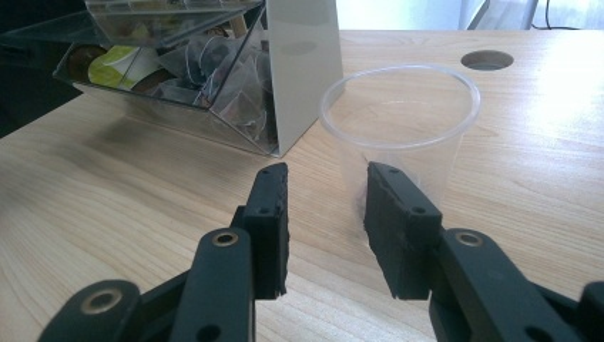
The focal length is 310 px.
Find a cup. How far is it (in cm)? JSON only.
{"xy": [399, 110], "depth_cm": 18.1}
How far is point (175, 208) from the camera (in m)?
0.254
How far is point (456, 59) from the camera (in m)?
0.349
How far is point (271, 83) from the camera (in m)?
0.251
